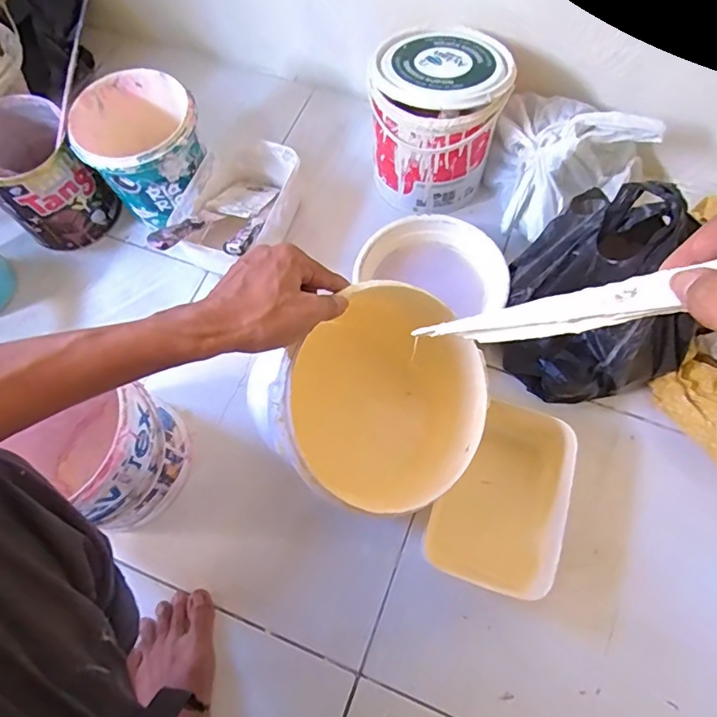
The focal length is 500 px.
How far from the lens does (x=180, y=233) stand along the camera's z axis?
67.1 cm

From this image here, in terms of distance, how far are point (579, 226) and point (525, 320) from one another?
0.310m

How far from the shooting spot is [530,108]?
69.8 cm

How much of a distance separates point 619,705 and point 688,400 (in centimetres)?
35.1

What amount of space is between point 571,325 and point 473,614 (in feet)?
1.370

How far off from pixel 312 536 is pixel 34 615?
346 mm

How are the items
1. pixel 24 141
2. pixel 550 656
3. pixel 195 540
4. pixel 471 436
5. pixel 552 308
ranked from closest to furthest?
1. pixel 552 308
2. pixel 471 436
3. pixel 550 656
4. pixel 195 540
5. pixel 24 141

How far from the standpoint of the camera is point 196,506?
647 millimetres

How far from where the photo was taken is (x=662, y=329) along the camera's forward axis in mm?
579

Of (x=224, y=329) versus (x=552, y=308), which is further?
(x=224, y=329)

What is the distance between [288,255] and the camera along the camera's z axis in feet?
1.267

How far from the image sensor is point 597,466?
2.058 feet

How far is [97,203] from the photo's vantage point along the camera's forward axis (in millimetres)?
753

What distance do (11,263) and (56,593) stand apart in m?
0.642

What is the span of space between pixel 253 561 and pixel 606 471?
0.446 meters

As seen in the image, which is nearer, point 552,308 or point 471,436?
point 552,308

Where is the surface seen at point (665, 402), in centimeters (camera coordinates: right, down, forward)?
(38.3, 5.5, 62.9)

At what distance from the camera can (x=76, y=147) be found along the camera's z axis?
0.667m

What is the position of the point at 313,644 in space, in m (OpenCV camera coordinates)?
(-0.052, 0.327, 0.577)

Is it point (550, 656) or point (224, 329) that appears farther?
point (550, 656)

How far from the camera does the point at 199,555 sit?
61.9cm

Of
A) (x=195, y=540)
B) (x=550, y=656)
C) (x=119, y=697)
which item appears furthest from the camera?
(x=195, y=540)

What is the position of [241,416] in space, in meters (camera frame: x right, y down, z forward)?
(-0.158, 0.079, 0.683)
